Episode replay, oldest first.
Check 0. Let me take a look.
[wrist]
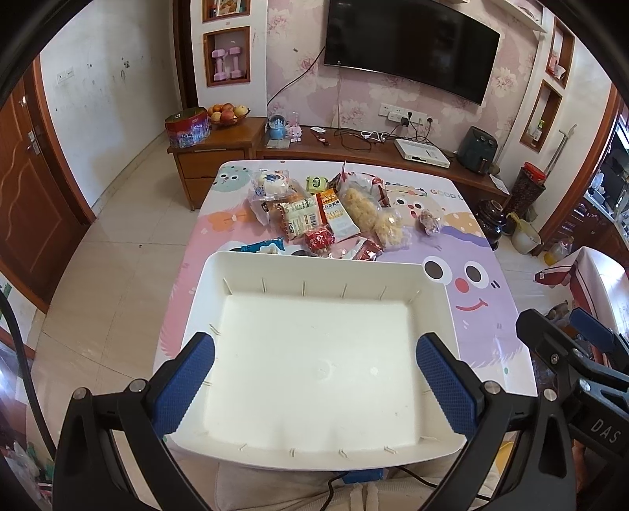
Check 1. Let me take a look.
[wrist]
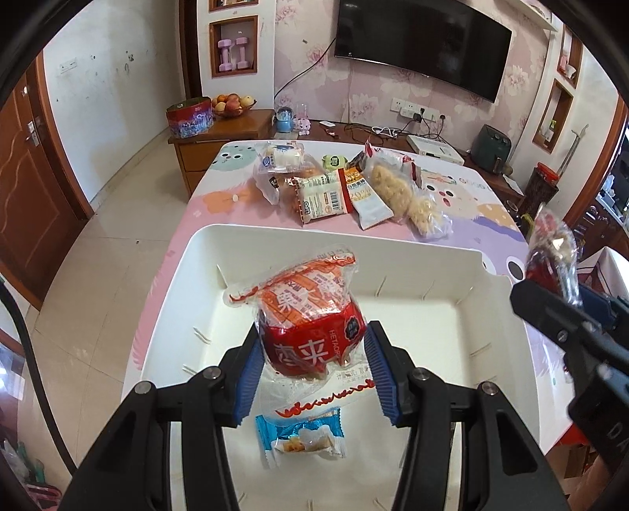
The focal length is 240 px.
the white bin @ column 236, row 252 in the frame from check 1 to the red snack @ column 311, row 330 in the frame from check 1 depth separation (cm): 13.8
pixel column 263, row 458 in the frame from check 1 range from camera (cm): 16.2
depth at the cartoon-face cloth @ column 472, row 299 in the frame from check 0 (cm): 37.9
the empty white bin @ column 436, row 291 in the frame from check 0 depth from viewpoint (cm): 30.2
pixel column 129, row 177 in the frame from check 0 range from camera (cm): 170.5
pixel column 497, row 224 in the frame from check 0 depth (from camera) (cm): 117.3
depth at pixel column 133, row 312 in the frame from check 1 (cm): 91.3
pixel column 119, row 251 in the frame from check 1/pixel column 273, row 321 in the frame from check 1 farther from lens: pixel column 119, row 251 in the frame from check 1
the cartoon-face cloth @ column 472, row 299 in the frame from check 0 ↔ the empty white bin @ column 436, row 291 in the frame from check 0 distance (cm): 15.2
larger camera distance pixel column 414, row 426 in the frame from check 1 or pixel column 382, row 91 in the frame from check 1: pixel column 382, row 91 in the frame from check 1
